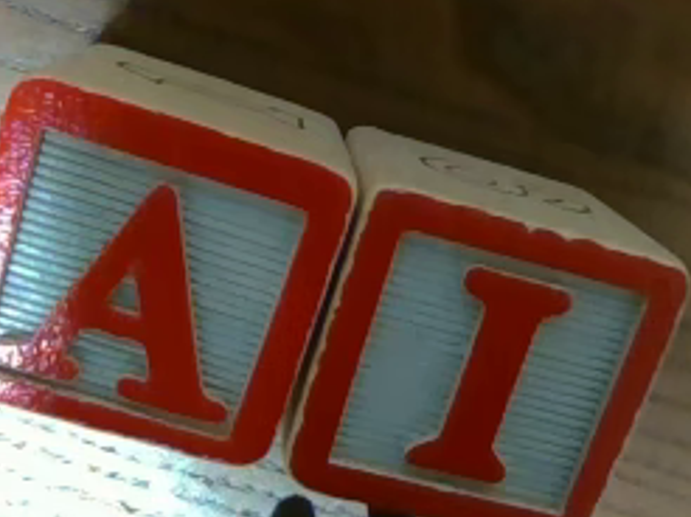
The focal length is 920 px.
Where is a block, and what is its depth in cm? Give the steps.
Location: (509, 299)
Endpoints: (331, 306), (646, 388)
Apparent size = sqrt((646 - 331)**2 + (388 - 306)**2) = 325 px
True size ~ 2.9 cm
Distance = focal length * true size / apparent size = 920 * 2.9 / 325 = 8.2 cm
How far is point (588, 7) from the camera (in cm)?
10.1
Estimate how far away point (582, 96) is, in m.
0.104
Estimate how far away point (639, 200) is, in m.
0.108
